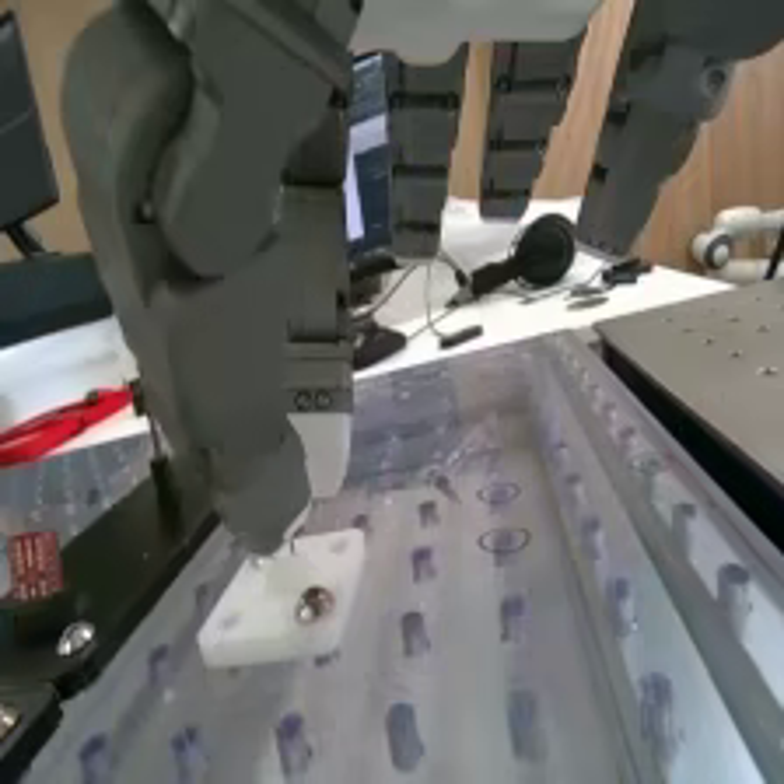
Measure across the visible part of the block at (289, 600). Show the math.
Actual size ≈ 4.3 cm
Edge pixels: (210, 613), (359, 589)
Size in pixels = √((359 - 210)² + (613 - 589)²) = 151 px
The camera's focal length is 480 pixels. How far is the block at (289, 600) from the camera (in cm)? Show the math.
Depth = focal length · actual size / size in pixels = 480 · 4.3 / 151 = 13.7 cm
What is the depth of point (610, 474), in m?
0.161
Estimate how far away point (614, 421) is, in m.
0.193
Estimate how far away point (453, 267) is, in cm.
102.8
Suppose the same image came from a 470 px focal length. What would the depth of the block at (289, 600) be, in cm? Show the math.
Depth = focal length · actual size / size in pixels = 470 · 4.3 / 151 = 13.4 cm
